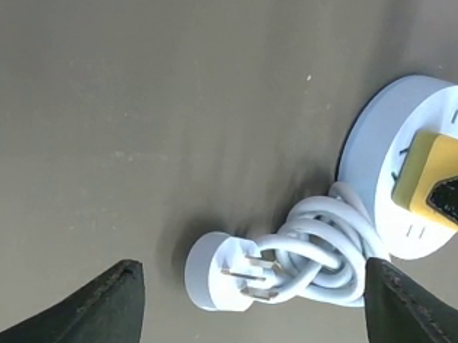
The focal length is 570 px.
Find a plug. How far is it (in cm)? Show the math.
Pixel: (227, 275)
Edges: (185, 271), (274, 271)
Size in pixels = 274 - 185 = 89 px
Actual size ≈ 4.2 cm
Distance = focal length × actual size / size in pixels = 570 × 4.2 / 89 = 26.9 cm
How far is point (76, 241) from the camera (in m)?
0.23
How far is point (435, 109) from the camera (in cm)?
28.9
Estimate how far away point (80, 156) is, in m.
0.22
